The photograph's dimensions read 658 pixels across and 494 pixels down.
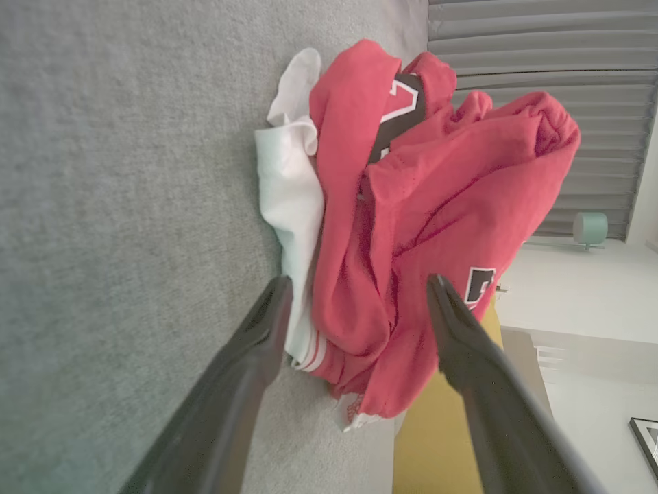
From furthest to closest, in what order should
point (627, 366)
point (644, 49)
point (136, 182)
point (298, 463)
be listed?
point (644, 49) → point (627, 366) → point (298, 463) → point (136, 182)

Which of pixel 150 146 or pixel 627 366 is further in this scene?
pixel 627 366

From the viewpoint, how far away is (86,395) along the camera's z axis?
0.10 m

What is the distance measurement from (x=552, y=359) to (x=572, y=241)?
1988 mm

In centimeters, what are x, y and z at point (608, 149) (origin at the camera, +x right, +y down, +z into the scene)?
(264.7, -92.8, 291.5)

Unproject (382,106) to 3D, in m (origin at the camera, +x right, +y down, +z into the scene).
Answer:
(0.022, -0.059, 0.140)

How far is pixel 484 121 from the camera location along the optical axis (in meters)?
0.13

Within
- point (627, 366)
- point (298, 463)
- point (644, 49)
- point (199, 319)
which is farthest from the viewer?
point (644, 49)

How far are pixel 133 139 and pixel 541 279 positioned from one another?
2866 mm

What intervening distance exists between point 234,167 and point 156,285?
0.188ft

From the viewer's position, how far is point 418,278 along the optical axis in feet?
0.46

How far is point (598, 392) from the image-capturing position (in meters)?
1.65

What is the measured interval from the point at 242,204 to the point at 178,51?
0.06 meters

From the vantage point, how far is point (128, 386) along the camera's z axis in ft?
0.36

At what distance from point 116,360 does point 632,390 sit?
2.42 m

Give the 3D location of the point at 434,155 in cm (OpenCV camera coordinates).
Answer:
(4.2, -3.6, 12.9)

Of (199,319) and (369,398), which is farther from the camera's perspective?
(369,398)

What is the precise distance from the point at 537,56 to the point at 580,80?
0.45 m

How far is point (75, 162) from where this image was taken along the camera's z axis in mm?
95

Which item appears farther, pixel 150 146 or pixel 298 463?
pixel 298 463

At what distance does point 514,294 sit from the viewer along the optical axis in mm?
2209

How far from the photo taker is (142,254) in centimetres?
11.2

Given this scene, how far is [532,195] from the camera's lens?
0.13 metres
